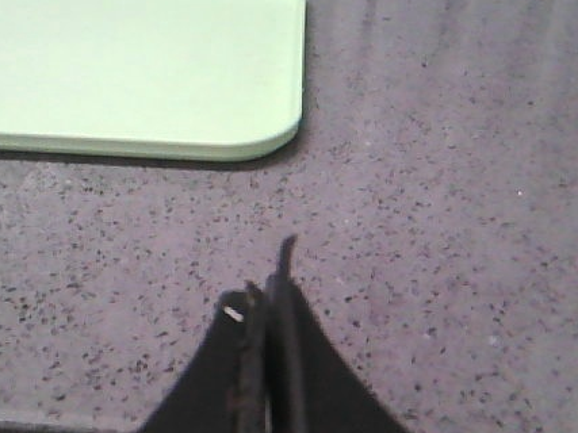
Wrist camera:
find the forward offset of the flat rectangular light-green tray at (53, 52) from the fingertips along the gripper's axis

292 millimetres

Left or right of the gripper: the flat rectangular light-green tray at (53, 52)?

Left

